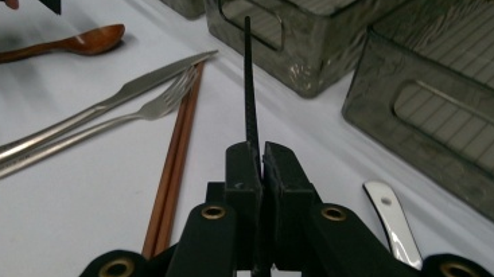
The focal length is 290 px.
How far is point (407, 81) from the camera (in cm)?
17.0
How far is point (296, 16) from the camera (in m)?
0.203
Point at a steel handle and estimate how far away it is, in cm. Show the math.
Position in the image: (389, 218)
Edges: (385, 228), (405, 219)
Apparent span = sqrt((405 - 385)**2 + (228 - 219)**2) = 22 px
True span ~ 1.4 cm
Depth = focal length * true span / apparent span = 290 * 1.4 / 22 = 18.5 cm
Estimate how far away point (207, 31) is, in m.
0.323
